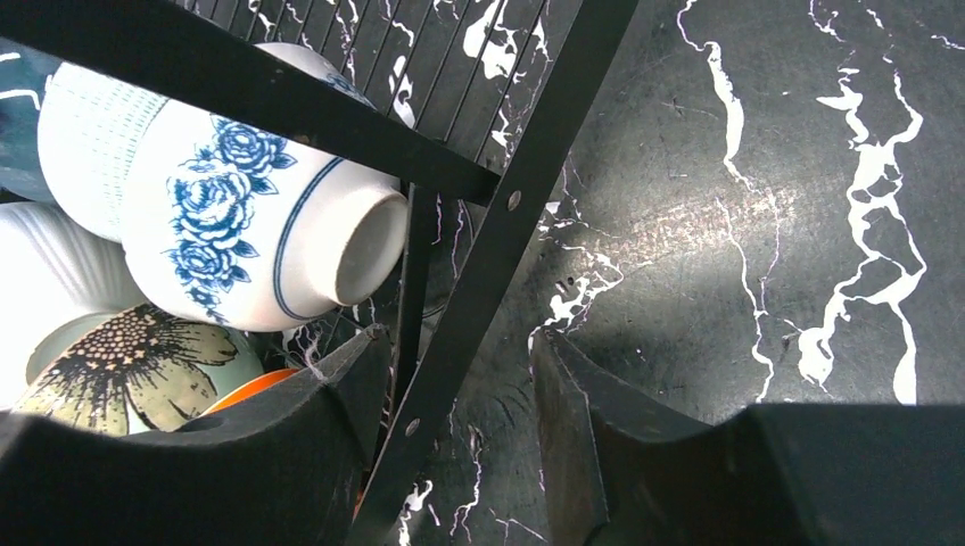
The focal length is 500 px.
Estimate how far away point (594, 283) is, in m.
0.218
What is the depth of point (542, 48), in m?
0.227
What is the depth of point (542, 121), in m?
0.164
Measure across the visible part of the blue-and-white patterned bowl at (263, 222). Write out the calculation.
True span ≈ 9.5 cm
Edges: (126, 190), (384, 280)
Apparent span = √((384 − 126)² + (280 − 190)²) = 273 px
